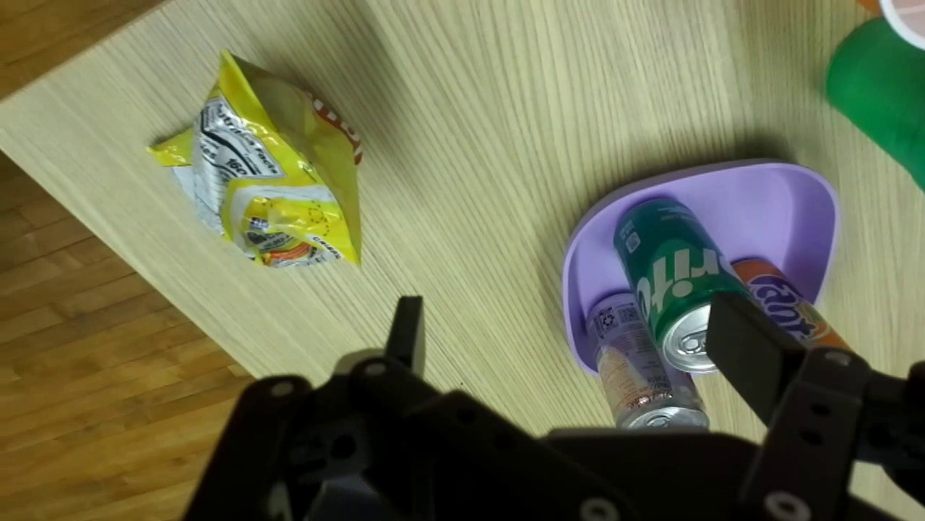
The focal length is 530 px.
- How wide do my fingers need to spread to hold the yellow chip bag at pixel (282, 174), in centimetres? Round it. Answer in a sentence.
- A gripper closing on the yellow chip bag at pixel (282, 174) needs an opening of about 10 centimeters.
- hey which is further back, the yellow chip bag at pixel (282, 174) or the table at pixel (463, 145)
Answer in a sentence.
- Between the yellow chip bag at pixel (282, 174) and the table at pixel (463, 145), the one lying at greater depth is the table.
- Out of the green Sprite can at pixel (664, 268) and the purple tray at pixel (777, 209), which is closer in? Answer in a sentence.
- Between the green Sprite can at pixel (664, 268) and the purple tray at pixel (777, 209), the one that comes first in depth is the green Sprite can.
